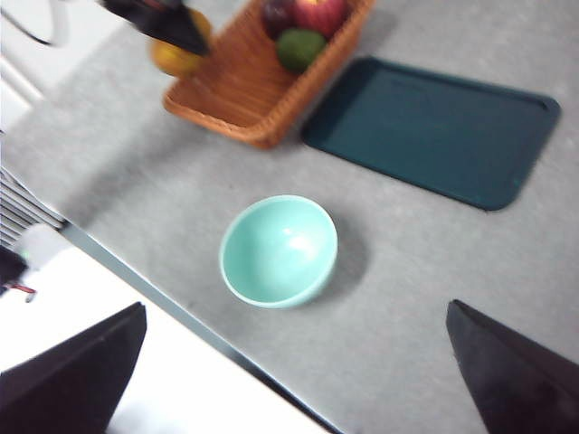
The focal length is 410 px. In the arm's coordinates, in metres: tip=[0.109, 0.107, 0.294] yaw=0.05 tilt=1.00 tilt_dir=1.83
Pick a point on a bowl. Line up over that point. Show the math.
Bowl: pixel (278, 252)
Where the gripper would land: (397, 431)
Offset right in the picture ≈ -0.103 m
Offset up in the picture ≈ 0.177 m
Picture right, in the arm's axes = (cos(yaw), sin(yaw)) = (cos(0.05), sin(0.05)) = (0.999, 0.050)
Picture up, in the arm's axes = (-sin(yaw), cos(yaw)) = (-0.050, 0.999)
Move = offset right × picture right + offset up × picture up = -0.103 × (0.999, 0.050) + 0.177 × (-0.050, 0.999) = (-0.112, 0.172) m
Goal = tip + move = (0.109, 0.107) + (-0.112, 0.172) = (-0.003, 0.279) m
Length of the move = √((-0.112)² + 0.172²) = 0.205 m
Lined up before the move (within 0.02 m)? 0.205 ≥ 0.02, so no
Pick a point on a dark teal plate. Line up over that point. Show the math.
Dark teal plate: pixel (463, 139)
Where the gripper would land: (397, 431)
Offset right in the picture ≈ 0.116 m
Offset up in the picture ≈ 0.290 m
Picture right, in the arm's axes = (cos(yaw), sin(yaw)) = (cos(0.05), sin(0.05)) = (0.999, 0.050)
Picture up, in the arm's axes = (-sin(yaw), cos(yaw)) = (-0.050, 0.999)
Move = offset right × picture right + offset up × picture up = 0.116 × (0.999, 0.050) + 0.290 × (-0.050, 0.999) = (0.101, 0.296) m
Goal = tip + move = (0.109, 0.107) + (0.101, 0.296) = (0.210, 0.403) m
Length of the move = √(0.101² + 0.296²) = 0.313 m
Lined up before the move (within 0.02 m)? 0.313 ≥ 0.02, so no
